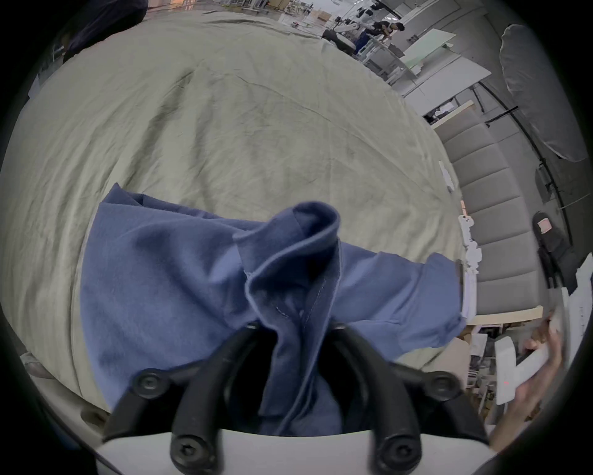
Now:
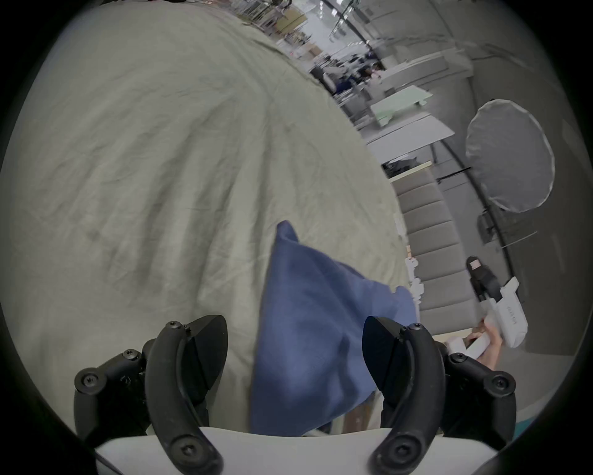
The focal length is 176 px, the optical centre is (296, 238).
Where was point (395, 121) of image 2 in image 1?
[427, 68]
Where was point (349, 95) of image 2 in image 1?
[372, 49]
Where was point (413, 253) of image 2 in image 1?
[469, 210]
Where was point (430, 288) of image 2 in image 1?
[488, 253]
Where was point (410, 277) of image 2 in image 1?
[465, 240]
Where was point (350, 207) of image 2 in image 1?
[329, 142]
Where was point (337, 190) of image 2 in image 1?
[300, 123]
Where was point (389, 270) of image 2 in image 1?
[428, 231]
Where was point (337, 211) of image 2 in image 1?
[289, 148]
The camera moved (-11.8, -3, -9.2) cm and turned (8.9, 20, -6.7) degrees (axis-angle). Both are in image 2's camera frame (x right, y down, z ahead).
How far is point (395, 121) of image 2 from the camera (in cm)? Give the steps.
In image 1: (427, 68)
Lens distortion: too large to triangulate
Depth ≈ 282.3 cm
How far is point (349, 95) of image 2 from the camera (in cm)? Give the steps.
In image 1: (372, 49)
Lens distortion: too large to triangulate
Depth ≈ 326.1 cm
